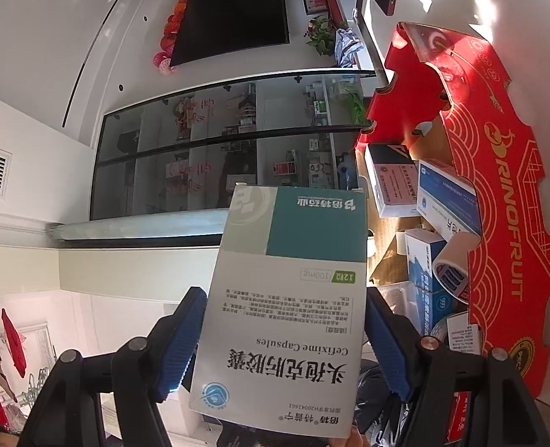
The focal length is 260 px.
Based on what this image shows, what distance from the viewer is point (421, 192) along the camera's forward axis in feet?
0.83

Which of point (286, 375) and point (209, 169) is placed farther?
point (209, 169)

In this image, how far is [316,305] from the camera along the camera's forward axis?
4.14 inches

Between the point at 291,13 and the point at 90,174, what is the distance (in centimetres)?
228.0

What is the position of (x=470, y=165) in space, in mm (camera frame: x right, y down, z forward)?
(115, -34, 119)

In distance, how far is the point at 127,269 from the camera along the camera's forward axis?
1.19 m

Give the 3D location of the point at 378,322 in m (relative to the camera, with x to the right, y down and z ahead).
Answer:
(0.040, 0.038, 0.090)

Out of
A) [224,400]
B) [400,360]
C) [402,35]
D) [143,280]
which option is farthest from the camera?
[143,280]

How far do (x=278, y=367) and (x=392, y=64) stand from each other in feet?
0.77

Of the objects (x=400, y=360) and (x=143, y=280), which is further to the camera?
(x=143, y=280)

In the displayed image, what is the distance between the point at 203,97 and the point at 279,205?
1784 mm

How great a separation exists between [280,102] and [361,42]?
0.73 m

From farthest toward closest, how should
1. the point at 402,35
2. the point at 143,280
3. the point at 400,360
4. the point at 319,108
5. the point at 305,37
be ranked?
1. the point at 305,37
2. the point at 319,108
3. the point at 143,280
4. the point at 402,35
5. the point at 400,360

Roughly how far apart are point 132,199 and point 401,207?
1.78 metres

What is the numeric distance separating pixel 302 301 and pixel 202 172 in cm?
158.9

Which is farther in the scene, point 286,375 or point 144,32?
point 144,32

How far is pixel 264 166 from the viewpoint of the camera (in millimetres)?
1551

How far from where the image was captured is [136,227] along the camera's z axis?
116.1 cm

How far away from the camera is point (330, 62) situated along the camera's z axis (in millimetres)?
1737

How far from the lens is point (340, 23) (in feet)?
5.01

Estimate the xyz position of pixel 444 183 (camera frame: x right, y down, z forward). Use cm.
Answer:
(15.5, -3.6, 20.0)

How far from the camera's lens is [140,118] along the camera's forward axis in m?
1.71

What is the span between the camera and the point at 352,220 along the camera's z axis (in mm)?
119
